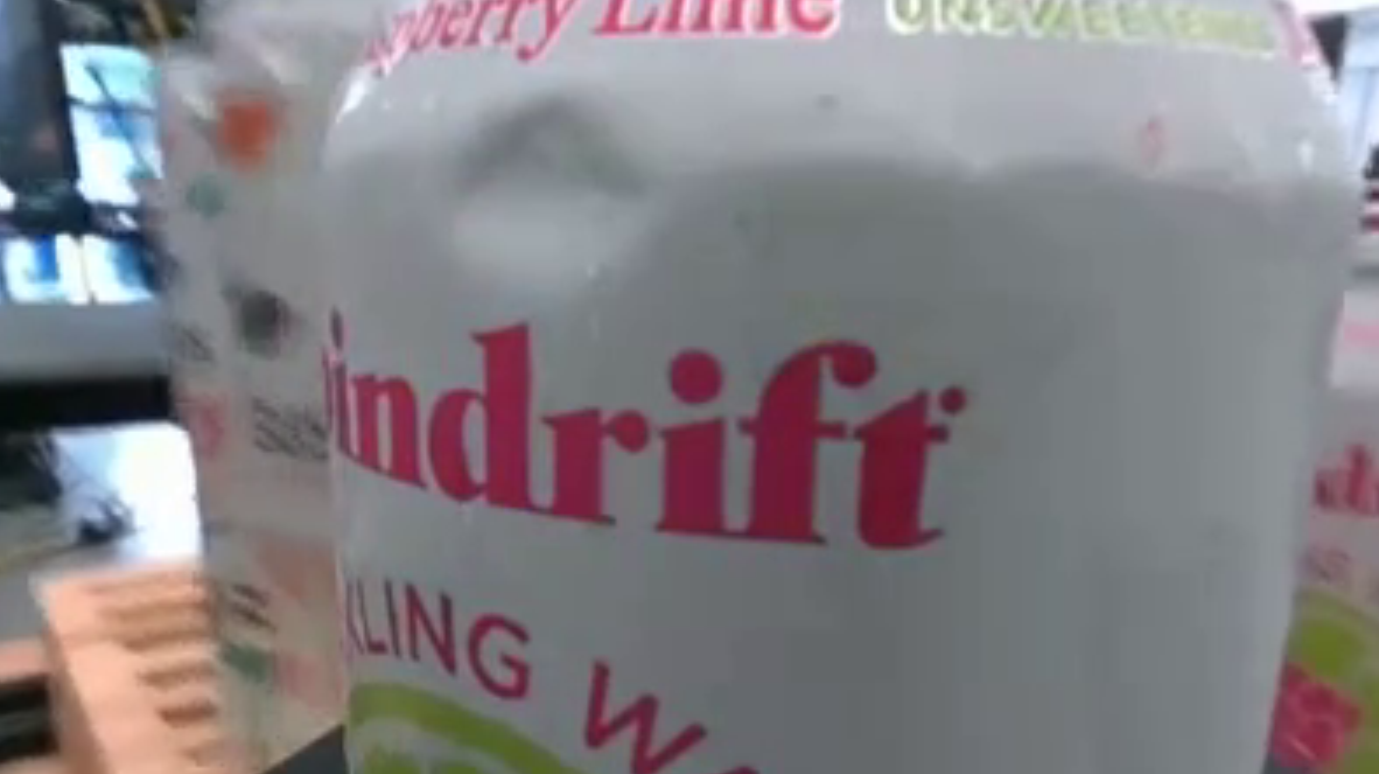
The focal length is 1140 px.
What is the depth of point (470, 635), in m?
0.063
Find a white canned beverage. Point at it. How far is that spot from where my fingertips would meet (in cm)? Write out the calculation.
Where the fingertips would meet: at (773, 730), depth: about 10.9 cm
White canned beverage: at (848, 190), depth: about 5.1 cm
Forward = object depth - fingertip depth = 5.1 - 10.9 = -5.8 cm
Right of the fingertips: about -0.2 cm
Down from the fingertips: about -3.4 cm
Straight-line distance = sqrt(forward^2 + right^2 + down^2) = sqrt((-5.8)^2 + (-0.2)^2 + (-3.4)^2) = 6.7 cm
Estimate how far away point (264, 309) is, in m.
0.150
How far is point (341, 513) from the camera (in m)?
0.072
